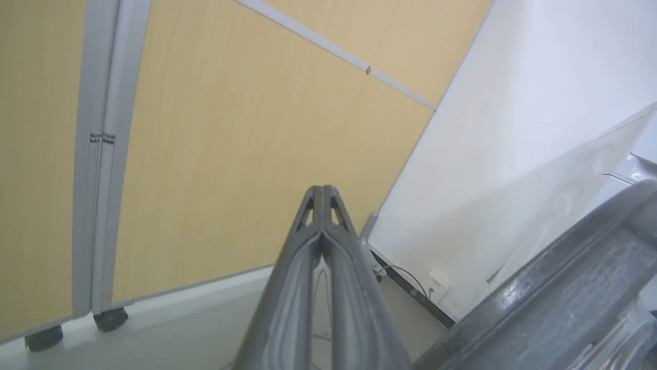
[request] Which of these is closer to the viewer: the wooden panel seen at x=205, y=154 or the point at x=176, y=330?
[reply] The wooden panel seen at x=205, y=154.
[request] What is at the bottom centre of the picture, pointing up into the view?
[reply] A grey two-fingered gripper
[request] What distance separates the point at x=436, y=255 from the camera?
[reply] 119.3 cm.
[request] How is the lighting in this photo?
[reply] Bright, slightly washed out on the right
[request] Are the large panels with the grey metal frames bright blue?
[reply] No, the panels are a light tan, wood-like colour.
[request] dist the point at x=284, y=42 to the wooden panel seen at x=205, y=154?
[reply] 28.9 cm.
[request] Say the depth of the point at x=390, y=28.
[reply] 69.9 cm.
